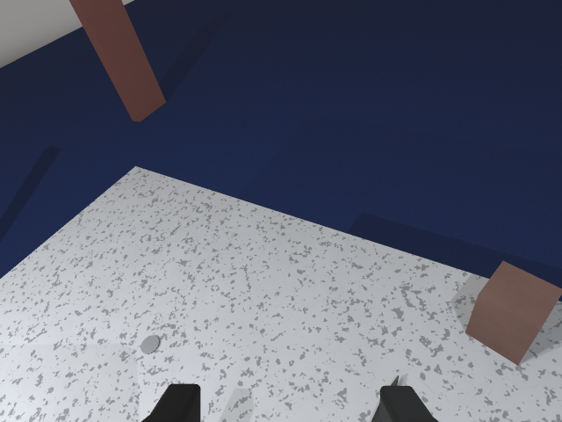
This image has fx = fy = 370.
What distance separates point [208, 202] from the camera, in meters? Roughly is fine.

Close to 0.61 m.

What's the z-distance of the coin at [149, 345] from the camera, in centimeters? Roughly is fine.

Roughly 44 cm.

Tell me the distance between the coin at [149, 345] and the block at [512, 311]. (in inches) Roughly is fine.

I'd say 15 in.

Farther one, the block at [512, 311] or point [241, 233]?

Point [241, 233], it's more distant.

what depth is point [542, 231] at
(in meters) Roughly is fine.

Approximately 1.28 m.

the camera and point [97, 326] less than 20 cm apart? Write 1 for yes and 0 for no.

0

